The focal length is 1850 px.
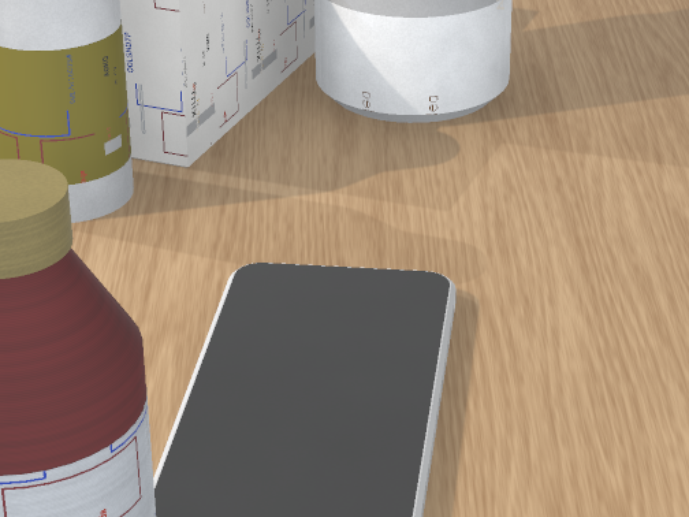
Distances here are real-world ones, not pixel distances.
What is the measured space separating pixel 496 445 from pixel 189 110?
213 millimetres

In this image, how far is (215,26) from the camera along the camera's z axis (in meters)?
0.696

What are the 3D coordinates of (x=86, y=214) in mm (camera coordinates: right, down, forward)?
(-91, -16, 659)

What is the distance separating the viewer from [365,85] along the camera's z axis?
72.1 cm

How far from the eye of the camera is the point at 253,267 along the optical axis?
612mm

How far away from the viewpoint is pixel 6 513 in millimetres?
396

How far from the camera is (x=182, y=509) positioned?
496 mm

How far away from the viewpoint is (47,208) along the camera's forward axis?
38.3 centimetres

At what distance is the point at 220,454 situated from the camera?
51.8cm

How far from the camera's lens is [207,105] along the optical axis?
0.701 meters

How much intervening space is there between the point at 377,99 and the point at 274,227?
93 mm

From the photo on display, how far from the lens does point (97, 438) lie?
1.304 feet

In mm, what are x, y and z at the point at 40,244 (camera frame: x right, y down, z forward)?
(-63, -3, 385)

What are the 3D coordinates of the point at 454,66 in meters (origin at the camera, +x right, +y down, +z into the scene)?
(0.043, -0.074, 0.715)
